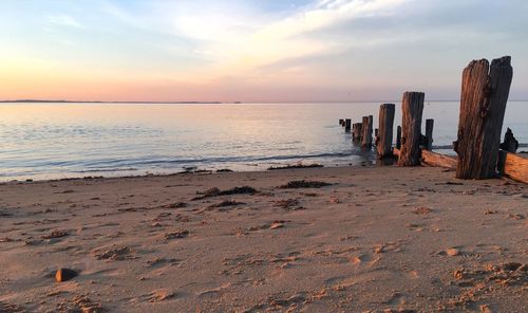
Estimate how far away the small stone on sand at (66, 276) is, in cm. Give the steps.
Opposite edges: (54, 275), (78, 273)
True size ≈ 18.3 cm
Size in the image = sqrt((78 - 54)^2 + (275 - 273)^2) = 24 px
Focal length ≈ 430 px
Depth = focal length * true size / size in the image = 430 * 18.3 / 24 = 327.9 cm
